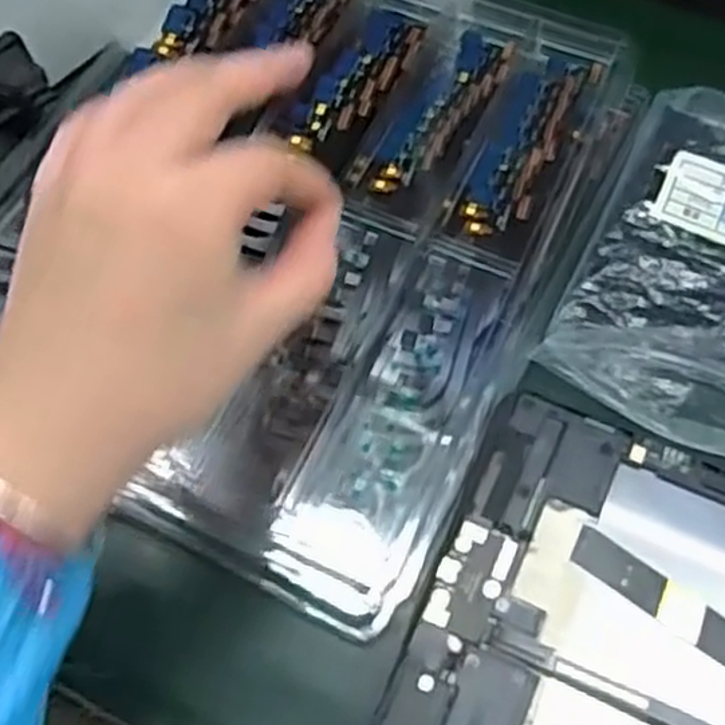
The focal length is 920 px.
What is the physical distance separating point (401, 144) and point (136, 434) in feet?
0.654

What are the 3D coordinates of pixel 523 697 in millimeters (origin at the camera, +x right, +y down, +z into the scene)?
(53, 109, 310)

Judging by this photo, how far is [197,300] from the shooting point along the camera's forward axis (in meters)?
0.252

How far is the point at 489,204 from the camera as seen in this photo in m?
0.386

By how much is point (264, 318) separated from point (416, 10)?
0.235 meters

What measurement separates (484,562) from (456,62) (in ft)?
0.755

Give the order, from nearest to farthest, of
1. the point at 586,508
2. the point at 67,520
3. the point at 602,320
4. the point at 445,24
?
the point at 67,520
the point at 586,508
the point at 602,320
the point at 445,24

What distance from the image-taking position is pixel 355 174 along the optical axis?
39.3 cm

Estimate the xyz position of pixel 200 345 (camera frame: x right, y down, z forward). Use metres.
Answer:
(-0.043, -0.005, 0.258)

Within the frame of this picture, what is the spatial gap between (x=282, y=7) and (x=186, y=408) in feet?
0.813

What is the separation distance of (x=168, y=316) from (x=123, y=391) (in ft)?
0.071

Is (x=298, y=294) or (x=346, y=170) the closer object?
(x=298, y=294)

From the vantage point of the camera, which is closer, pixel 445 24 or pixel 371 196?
pixel 371 196

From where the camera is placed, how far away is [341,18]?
0.428 meters

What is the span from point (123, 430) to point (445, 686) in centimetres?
13.9

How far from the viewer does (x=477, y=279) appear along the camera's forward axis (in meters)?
0.369

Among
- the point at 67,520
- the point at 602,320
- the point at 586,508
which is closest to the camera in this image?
the point at 67,520

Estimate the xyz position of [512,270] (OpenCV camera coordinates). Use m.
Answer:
(0.061, -0.038, 0.370)

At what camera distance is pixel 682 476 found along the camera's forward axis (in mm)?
335

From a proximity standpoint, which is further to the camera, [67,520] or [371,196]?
[371,196]

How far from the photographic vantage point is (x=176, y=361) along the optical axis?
25.4 centimetres

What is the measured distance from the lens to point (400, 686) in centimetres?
31.5

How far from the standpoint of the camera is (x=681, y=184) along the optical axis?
39.4 cm
